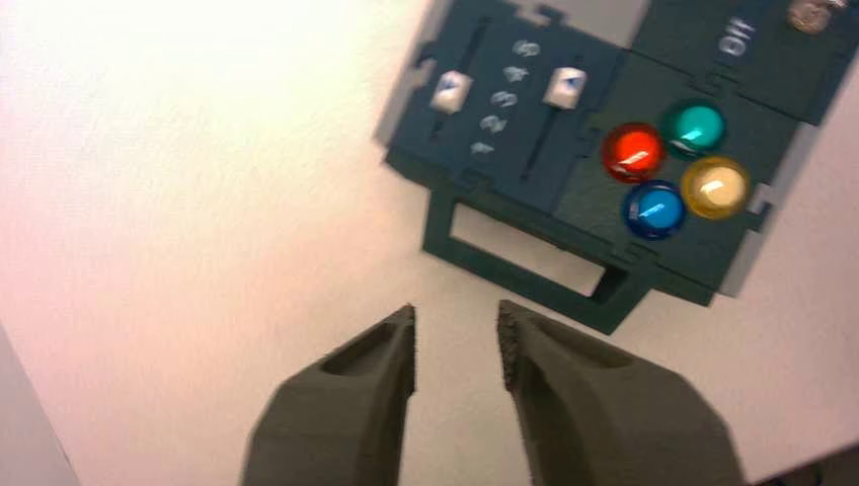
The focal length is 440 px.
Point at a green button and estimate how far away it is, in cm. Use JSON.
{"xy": [699, 122], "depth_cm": 22.7}
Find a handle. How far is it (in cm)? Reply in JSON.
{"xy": [601, 311], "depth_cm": 24.5}
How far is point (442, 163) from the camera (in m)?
0.25
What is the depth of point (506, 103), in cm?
24.5
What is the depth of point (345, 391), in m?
0.08
